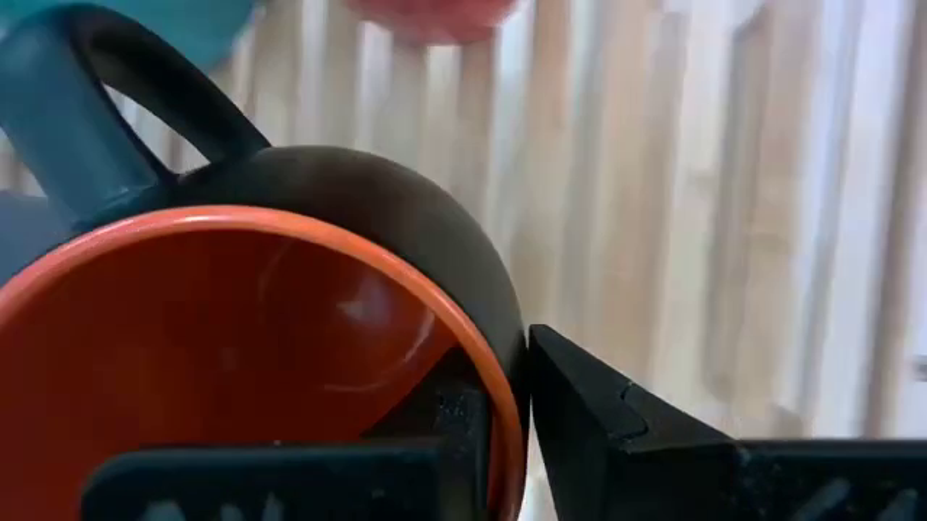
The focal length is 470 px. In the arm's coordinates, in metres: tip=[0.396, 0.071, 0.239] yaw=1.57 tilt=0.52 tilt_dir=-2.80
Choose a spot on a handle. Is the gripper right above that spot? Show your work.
Handle: pixel (160, 102)
Spot straight below the gripper: (510, 346)
Offset right in the picture ≈ -0.062 m
Offset up in the picture ≈ 0.047 m
Picture right, in the arm's axes = (cos(yaw), sin(yaw)) = (cos(1.57), sin(1.57)) = (0.001, 1.000)
Picture up, in the arm's axes = (-sin(yaw), cos(yaw)) = (-1.000, 0.001)
Move = offset right × picture right + offset up × picture up = -0.062 × (0.001, 1.000) + 0.047 × (-1.000, 0.001) = (-0.047, -0.062) m
Goal = tip + move = (0.396, 0.071) + (-0.047, -0.062) = (0.349, 0.009) m
Distance to move = √((-0.047)² + (-0.062)²) = 0.078 m
Lined up (within 0.02 m)? 0.078 ≥ 0.02, so no
